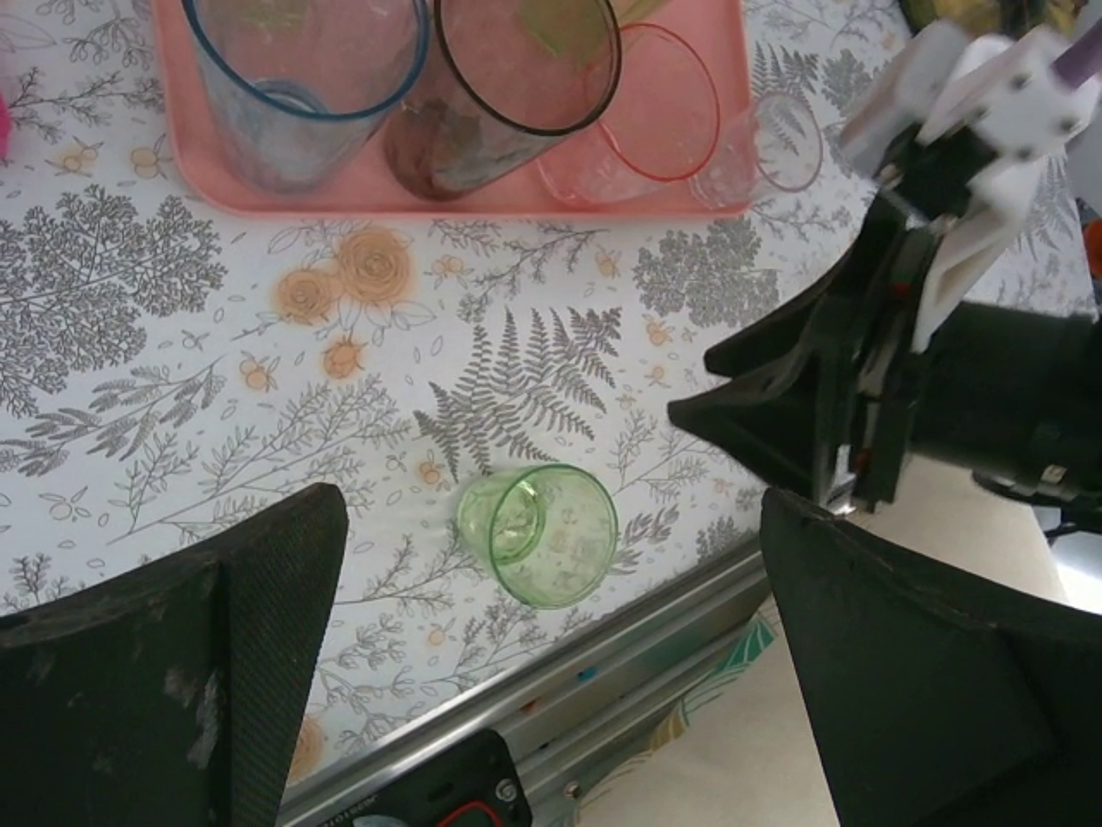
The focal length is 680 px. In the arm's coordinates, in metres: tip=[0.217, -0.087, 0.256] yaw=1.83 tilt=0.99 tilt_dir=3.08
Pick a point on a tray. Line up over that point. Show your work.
Tray: pixel (383, 197)
Where the gripper would land: (360, 466)
Gap right in the image ≈ 0.008 m
Gap up in the image ≈ 0.153 m
Image right, in the arm's axes = (cos(yaw), sin(yaw)) = (cos(1.83), sin(1.83)) = (-0.256, 0.967)
Image up, in the arm's axes = (-sin(yaw), cos(yaw)) = (-0.967, -0.256)
Move = gap right × image right + gap up × image up = 0.008 × (-0.256, 0.967) + 0.153 × (-0.967, -0.256) = (-0.150, -0.031) m
Goal = tip + move = (0.217, -0.087) + (-0.150, -0.031) = (0.067, -0.118) m
Distance to move = √((-0.150)² + (-0.031)²) = 0.153 m
Already lined up (within 0.02 m)? 0.153 ≥ 0.02, so no
